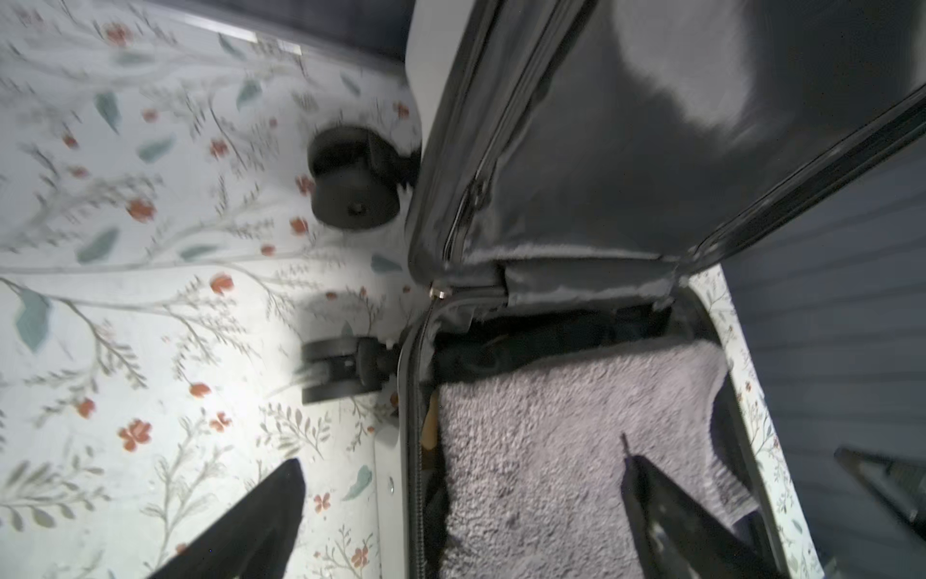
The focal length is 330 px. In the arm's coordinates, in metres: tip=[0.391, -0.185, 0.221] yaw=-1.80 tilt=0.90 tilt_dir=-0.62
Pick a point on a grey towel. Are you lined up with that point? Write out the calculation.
Grey towel: pixel (532, 427)
Spot straight below the gripper: (350, 438)
Error right in the picture ~ 0.091 m
Error up in the picture ~ 0.010 m
Picture right, in the arm's axes = (cos(yaw), sin(yaw)) = (cos(-1.80), sin(-1.80)) = (-0.227, -0.974)
Picture up, in the arm's axes = (-sin(yaw), cos(yaw)) = (0.974, -0.227)
Move = error right * picture right + error up * picture up = 0.091 * (-0.227, -0.974) + 0.010 * (0.974, -0.227) = (-0.011, -0.091) m
Target = tip + move = (0.391, -0.185) + (-0.011, -0.091) = (0.380, -0.276) m
Distance to move = sqrt((-0.011)**2 + (-0.091)**2) = 0.092 m
Lined up (within 0.02 m)? 0.092 >= 0.02, so no
